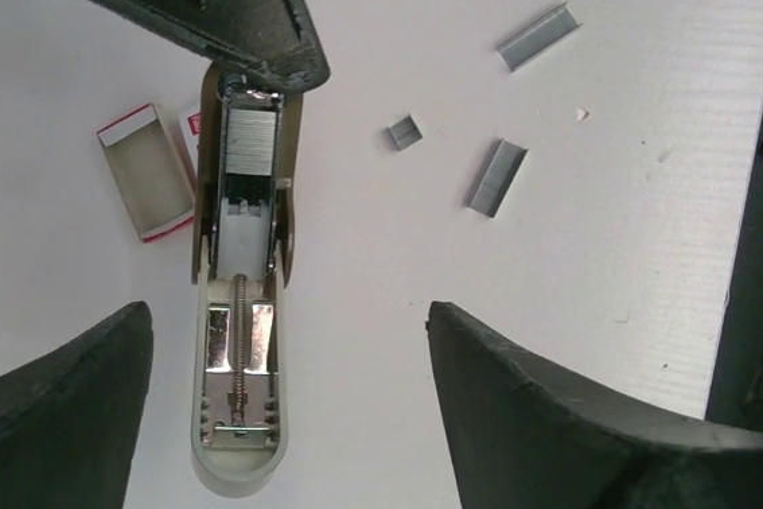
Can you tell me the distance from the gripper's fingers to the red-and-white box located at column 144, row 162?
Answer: about 201 mm
